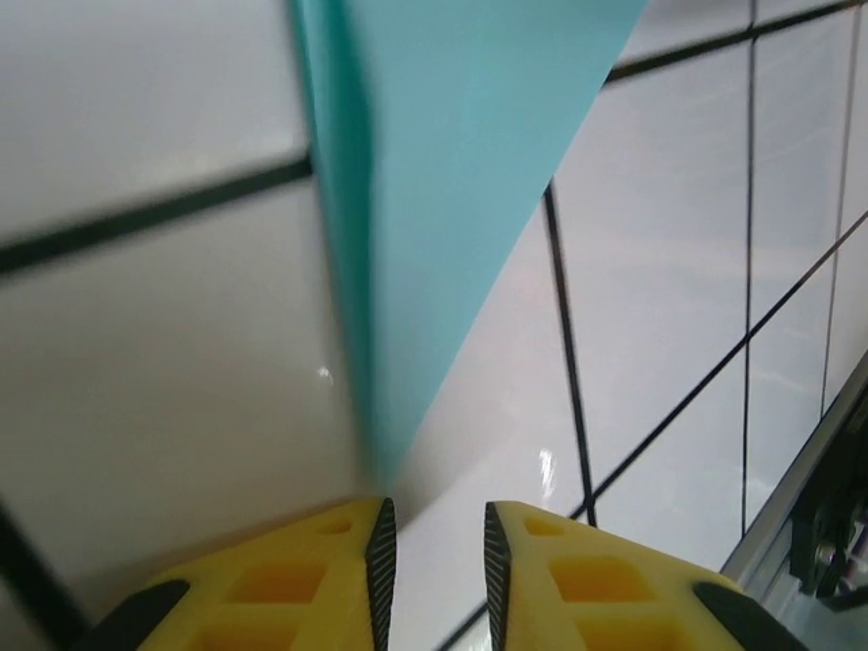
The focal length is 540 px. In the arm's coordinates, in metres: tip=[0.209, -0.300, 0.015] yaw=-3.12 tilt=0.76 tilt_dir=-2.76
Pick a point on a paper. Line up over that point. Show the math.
Paper: at (448, 163)
Spot straight below the gripper: (411, 506)
Offset right in the image ≈ 0.008 m
Offset up in the image ≈ 0.061 m
Image right, in the arm's axes = (cos(yaw), sin(yaw)) = (cos(-3.12), sin(-3.12)) = (-1.000, -0.022)
Image up, in the arm's axes = (-sin(yaw), cos(yaw)) = (0.022, -1.000)
Move = offset right * image right + offset up * image up = 0.008 * (-1.000, -0.022) + 0.061 * (0.022, -1.000) = (-0.007, -0.061) m
Goal = tip + move = (0.209, -0.300) + (-0.007, -0.061) = (0.202, -0.361) m
Length of the move = sqrt((-0.007)^2 + (-0.061)^2) = 0.061 m
Lined up already (within 0.02 m)? 0.061 >= 0.02, so no
